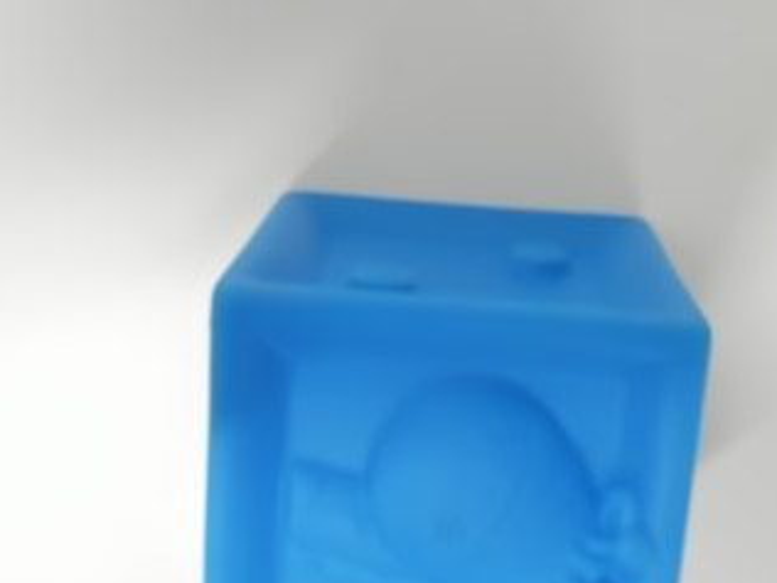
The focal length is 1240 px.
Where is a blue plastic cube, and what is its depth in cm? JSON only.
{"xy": [461, 387], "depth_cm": 13.8}
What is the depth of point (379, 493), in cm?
14.1
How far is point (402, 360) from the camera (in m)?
0.137
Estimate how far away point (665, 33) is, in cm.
17.4
